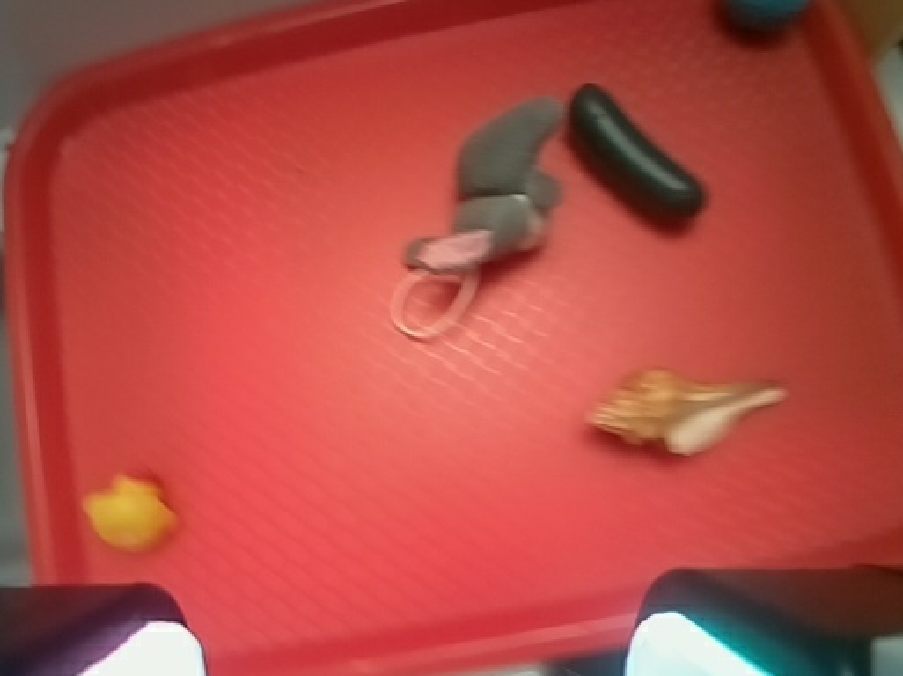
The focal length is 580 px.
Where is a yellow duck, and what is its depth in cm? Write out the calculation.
Location: (131, 520)
Edges: (112, 483), (149, 547)
Apparent size = sqrt((149 - 112)**2 + (547 - 483)**2) = 74 px
Real size ~ 3.5 cm
Depth = focal length * real size / apparent size = 580 * 3.5 / 74 = 27.4 cm
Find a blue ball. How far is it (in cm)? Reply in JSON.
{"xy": [771, 14], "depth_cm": 25.7}
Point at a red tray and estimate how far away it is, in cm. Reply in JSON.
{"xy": [405, 511], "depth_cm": 26.1}
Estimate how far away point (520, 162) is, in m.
0.240
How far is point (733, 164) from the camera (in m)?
0.263
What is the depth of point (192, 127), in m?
0.293
